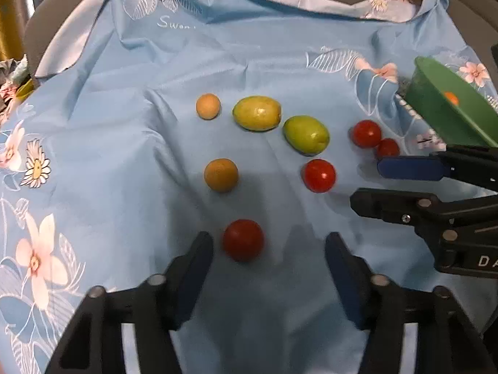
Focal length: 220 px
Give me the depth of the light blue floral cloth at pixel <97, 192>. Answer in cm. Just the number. 14.9
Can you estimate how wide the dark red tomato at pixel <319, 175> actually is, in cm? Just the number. 2.8
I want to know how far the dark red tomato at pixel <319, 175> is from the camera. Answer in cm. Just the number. 17.2
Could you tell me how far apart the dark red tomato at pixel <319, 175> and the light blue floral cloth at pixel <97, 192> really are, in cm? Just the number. 19.0
